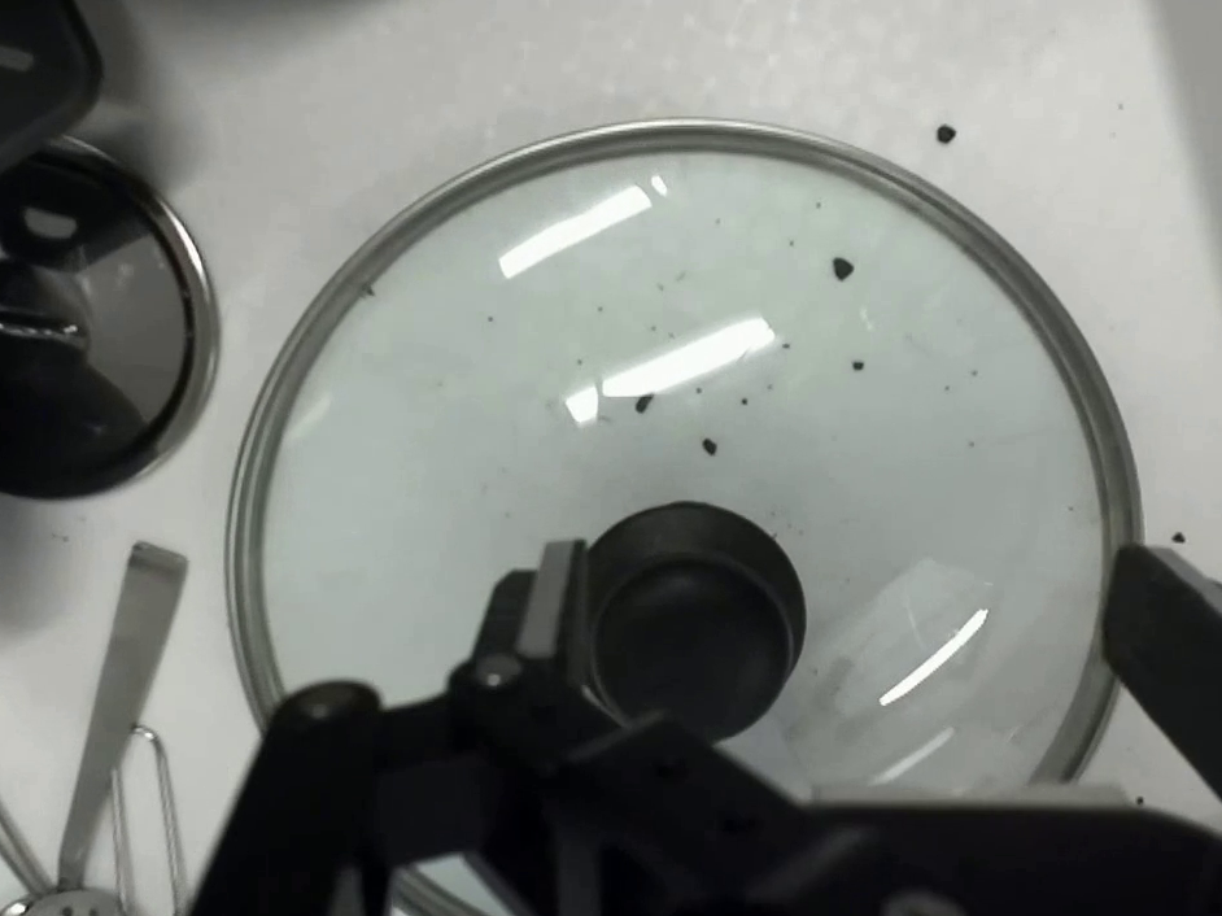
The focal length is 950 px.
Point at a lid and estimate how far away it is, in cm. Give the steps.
Location: (689, 315)
Edges: (269, 385), (1137, 514)
Apparent size = √((1137 - 269)² + (514 - 385)²) = 878 px
True size ≈ 24.9 cm
Distance from the camera = focal length · true size / apparent size = 950 · 24.9 / 878 = 26.9 cm
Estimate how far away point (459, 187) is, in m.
0.261
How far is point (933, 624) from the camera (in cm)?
28.1
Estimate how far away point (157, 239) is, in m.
0.261
